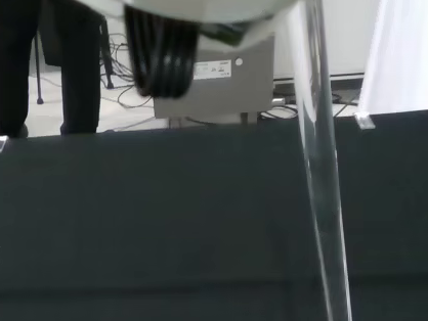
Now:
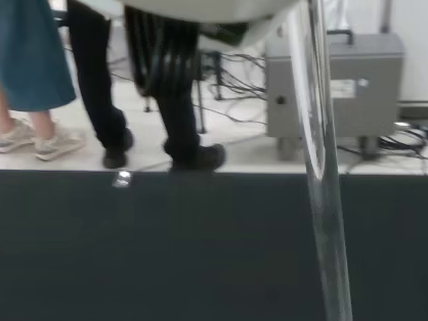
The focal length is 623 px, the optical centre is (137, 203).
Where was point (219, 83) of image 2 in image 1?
[109, 72]
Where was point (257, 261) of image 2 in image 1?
[122, 203]
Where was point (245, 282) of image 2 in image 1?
[110, 222]
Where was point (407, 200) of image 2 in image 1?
[254, 143]
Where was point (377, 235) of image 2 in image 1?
[227, 173]
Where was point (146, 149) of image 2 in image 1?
hidden
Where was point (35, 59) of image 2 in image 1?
out of view
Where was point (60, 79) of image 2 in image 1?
out of view
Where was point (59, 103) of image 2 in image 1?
out of view
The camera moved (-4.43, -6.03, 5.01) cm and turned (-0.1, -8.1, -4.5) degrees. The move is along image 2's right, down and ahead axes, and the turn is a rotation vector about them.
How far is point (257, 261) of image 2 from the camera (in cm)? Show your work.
Match in image 1: (122, 203)
Lens distortion: small
With the camera's turn undone = (122, 203) rotated by (0.1, 8.1, 4.5) degrees = (210, 204)
Shift in y = 204 - 261 = -57 px
Pixels from centre = 204 - 203 = 1 px
Depth = (focal length * move down - pixels from centre * move ahead) / shift = (623 * (-6.03) - 1 * 5.01) / (-57) = (-3756.69 - 5.01) / (-57) = -3761.7 / (-57) = 66.0 cm
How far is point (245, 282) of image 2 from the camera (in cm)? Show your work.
Match in image 1: (110, 222)
Lens distortion: small
With the camera's turn undone = (110, 222) rotated by (0.1, 8.1, 4.5) degrees = (197, 222)
Shift in y = 222 - 282 = -60 px
Pixels from centre = 222 - 203 = 19 px
Depth = (focal length * move down - pixels from centre * move ahead) / shift = (623 * (-6.03) - 19 * 5.01) / (-60) = (-3756.69 - 95.19) / (-60) = -3851.88 / (-60) = 64.2 cm
